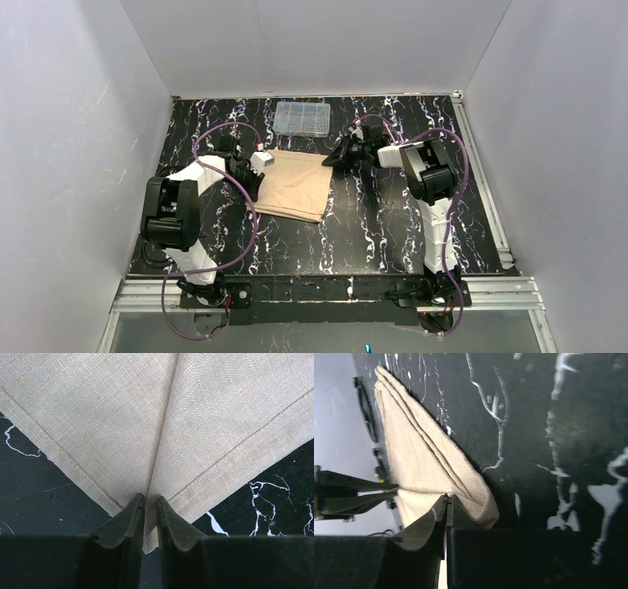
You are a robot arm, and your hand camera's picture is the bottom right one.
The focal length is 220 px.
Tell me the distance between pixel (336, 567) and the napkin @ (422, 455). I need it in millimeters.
Approx. 171 millimeters
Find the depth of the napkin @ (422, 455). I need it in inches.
Approx. 7.7 inches
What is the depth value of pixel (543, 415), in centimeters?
Approx. 6.9 centimeters
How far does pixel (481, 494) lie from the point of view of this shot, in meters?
Approx. 0.119 meters
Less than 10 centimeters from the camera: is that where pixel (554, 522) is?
Yes
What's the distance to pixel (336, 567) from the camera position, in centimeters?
Approx. 2.9 centimeters
